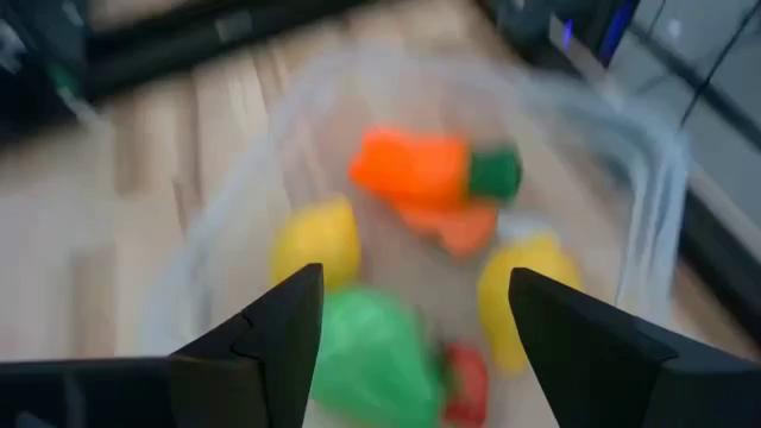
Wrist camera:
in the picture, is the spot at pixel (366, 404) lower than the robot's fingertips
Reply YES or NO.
YES
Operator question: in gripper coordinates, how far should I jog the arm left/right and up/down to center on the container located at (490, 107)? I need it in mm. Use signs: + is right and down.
[65, -34]
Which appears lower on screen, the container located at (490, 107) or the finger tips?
the finger tips
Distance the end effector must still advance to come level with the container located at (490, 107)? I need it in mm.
170
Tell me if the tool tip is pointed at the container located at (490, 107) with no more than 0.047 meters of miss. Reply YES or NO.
NO
